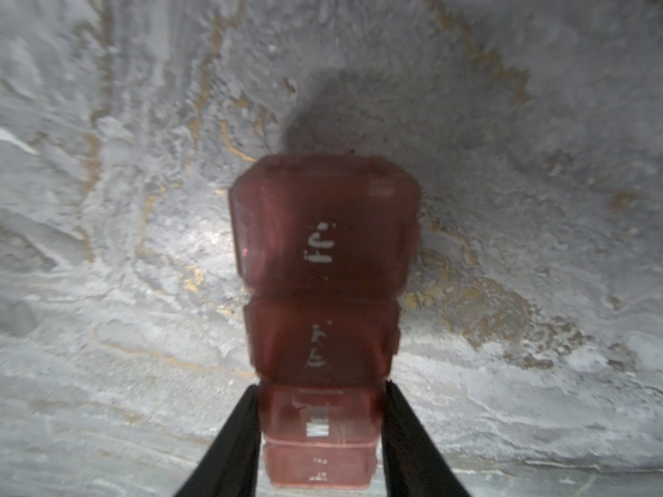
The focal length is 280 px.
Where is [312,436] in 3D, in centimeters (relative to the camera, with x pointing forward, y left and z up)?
(8.9, 0.6, -5.6)

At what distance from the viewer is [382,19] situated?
2.68 inches

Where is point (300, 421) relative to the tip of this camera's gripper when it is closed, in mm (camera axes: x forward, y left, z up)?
(-9, 5, -2)

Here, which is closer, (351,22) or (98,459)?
(351,22)

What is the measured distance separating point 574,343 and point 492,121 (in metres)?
0.093

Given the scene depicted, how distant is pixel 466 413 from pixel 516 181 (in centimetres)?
10.4

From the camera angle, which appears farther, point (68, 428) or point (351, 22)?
point (68, 428)

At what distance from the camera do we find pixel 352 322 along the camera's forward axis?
0.070 meters

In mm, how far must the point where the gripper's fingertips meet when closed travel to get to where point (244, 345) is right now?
40

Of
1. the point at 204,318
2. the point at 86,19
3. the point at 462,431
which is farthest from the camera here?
the point at 462,431

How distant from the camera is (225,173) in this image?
0.085 meters

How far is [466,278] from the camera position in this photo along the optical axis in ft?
0.332

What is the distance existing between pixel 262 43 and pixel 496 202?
0.263 feet

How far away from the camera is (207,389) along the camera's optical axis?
130 millimetres

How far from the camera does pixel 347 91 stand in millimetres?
75

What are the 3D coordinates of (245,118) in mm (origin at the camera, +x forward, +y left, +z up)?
(78, 25, 35)

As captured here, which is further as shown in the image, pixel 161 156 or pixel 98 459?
pixel 98 459

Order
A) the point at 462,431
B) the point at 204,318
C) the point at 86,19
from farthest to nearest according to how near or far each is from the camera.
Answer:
the point at 462,431 > the point at 204,318 > the point at 86,19

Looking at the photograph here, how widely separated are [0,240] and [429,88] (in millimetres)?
153

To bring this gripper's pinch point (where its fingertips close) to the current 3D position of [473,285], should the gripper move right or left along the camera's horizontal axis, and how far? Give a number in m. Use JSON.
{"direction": "right", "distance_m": 0.055}

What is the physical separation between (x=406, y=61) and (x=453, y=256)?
0.059 m

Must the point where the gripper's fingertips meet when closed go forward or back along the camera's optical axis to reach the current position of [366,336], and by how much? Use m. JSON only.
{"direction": "back", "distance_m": 0.023}

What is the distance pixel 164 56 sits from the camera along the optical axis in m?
0.071

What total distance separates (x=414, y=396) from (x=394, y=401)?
0.053 meters

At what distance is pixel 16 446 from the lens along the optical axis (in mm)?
155

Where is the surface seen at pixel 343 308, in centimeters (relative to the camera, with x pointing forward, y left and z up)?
(6.8, -0.3, -1.4)

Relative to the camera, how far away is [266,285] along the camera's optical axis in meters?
0.066
